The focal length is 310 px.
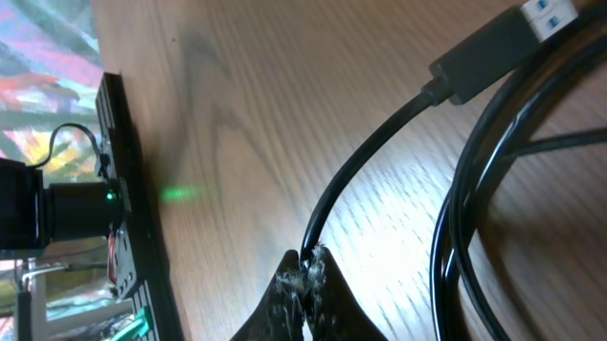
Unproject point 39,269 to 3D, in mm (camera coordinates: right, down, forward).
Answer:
(-999, 375, 1152)

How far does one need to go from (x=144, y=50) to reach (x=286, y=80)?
27.4cm

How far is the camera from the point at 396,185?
0.141m

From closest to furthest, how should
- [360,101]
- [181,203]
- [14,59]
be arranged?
[360,101] < [181,203] < [14,59]

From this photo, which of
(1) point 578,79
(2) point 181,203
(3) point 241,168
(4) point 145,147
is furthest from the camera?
(4) point 145,147

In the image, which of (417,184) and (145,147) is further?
(145,147)

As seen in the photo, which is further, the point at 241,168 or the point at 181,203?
the point at 181,203

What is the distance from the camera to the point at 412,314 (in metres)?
0.135

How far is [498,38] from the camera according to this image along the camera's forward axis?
92mm

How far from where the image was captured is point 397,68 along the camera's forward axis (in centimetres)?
14.0

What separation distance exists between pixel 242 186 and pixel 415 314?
0.140 meters

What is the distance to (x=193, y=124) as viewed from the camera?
28.0 cm

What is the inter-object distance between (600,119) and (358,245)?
10.2cm

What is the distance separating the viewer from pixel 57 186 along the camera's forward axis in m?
0.315

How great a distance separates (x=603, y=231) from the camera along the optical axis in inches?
3.68

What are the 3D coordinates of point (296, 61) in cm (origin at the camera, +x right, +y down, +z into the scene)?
(-0.4, -6.5, 18.7)

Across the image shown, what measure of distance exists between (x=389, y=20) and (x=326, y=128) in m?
0.060

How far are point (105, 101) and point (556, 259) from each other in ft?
1.622

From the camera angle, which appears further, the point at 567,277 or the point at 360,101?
the point at 360,101

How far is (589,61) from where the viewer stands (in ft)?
0.313

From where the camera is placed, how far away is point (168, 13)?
12.66 inches

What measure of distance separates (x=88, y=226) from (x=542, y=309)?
375mm

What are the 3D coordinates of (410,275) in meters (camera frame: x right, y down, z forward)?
(0.047, 0.046, 0.136)
